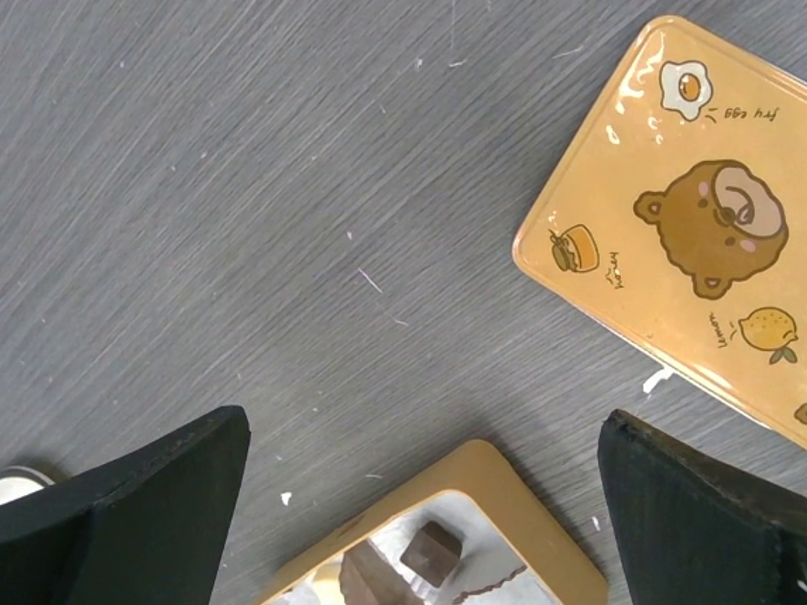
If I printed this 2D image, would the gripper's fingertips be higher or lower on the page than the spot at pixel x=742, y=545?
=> Higher
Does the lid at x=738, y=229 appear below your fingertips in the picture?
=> No
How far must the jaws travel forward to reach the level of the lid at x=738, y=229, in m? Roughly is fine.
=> ~0.11 m
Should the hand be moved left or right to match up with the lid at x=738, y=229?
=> Right
